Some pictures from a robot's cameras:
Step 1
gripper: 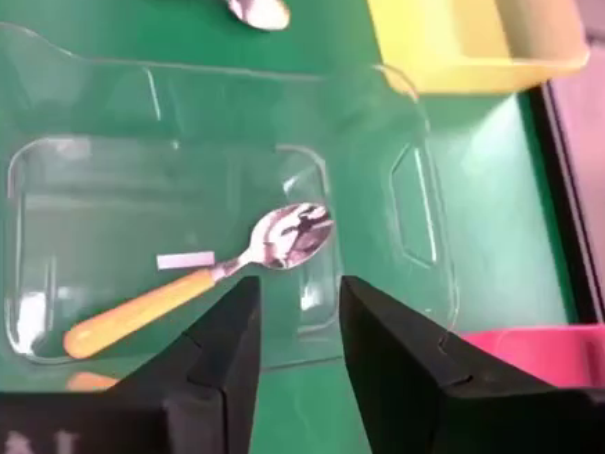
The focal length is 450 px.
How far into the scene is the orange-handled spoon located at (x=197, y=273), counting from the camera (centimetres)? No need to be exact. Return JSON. {"value_cm": 30}
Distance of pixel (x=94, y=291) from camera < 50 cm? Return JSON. {"value": true}
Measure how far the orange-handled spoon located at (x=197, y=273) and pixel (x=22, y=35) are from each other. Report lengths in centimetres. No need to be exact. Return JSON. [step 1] {"value_cm": 20}
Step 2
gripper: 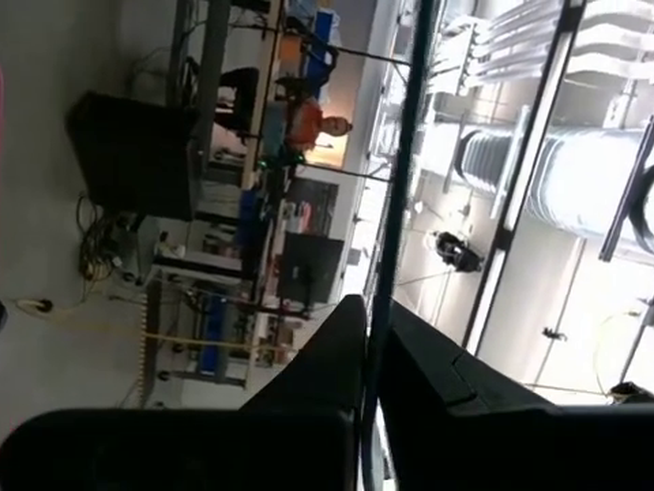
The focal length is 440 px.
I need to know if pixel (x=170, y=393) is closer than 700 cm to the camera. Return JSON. {"value": true}
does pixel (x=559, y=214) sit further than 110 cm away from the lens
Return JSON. {"value": true}
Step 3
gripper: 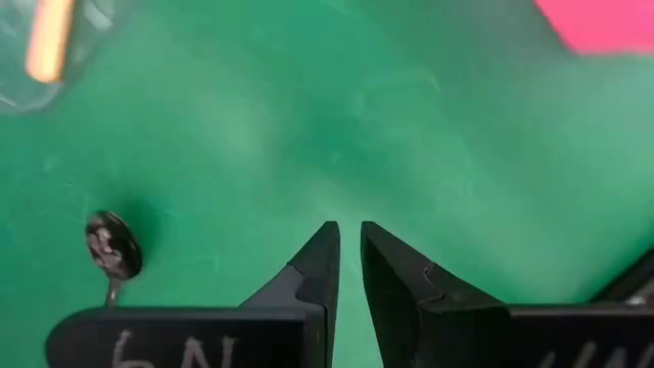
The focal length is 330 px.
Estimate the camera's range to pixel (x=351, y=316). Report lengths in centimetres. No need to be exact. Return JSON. {"value_cm": 25}
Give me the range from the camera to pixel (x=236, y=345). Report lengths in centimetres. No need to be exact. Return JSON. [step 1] {"value_cm": 7}
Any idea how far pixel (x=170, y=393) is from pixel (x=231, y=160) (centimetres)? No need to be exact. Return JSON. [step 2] {"value_cm": 305}
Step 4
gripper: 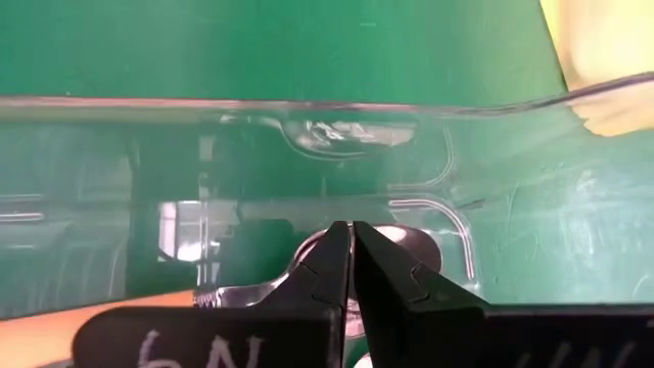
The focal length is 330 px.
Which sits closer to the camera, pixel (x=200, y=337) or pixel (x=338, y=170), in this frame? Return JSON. {"value": "pixel (x=200, y=337)"}
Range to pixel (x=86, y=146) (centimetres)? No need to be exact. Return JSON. {"value_cm": 14}
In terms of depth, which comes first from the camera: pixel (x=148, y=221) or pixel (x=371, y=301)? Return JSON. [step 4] {"value": "pixel (x=371, y=301)"}
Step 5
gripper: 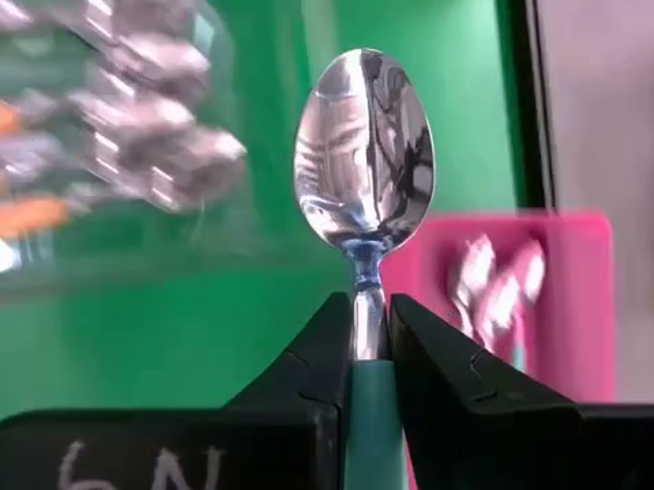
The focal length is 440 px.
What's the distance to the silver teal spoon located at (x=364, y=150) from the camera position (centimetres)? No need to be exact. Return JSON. {"value_cm": 11}
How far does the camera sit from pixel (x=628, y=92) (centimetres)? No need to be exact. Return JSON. {"value_cm": 180}
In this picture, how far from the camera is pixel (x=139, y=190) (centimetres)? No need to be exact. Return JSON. {"value_cm": 24}
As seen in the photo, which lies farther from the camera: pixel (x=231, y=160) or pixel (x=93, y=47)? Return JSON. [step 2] {"value": "pixel (x=231, y=160)"}
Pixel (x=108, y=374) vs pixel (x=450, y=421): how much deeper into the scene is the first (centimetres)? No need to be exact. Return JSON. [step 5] {"value_cm": 18}
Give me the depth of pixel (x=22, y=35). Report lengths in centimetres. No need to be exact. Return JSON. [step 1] {"value_cm": 29}
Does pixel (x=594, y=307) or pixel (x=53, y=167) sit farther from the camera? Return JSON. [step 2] {"value": "pixel (x=594, y=307)"}
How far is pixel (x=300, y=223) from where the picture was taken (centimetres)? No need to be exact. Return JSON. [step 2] {"value_cm": 503}
